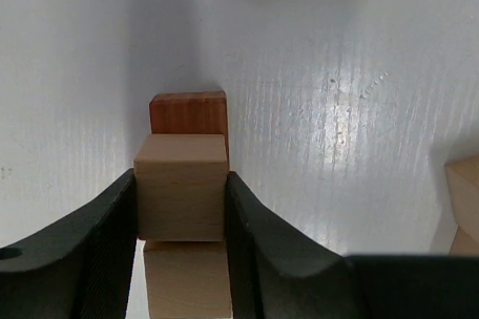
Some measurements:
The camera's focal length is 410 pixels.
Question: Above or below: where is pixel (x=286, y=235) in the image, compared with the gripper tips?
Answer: below

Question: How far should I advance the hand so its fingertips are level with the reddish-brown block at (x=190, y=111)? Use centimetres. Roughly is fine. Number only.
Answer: 2

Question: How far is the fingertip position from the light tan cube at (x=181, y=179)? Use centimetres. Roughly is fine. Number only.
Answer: 2

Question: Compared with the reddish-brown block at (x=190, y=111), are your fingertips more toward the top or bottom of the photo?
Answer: bottom

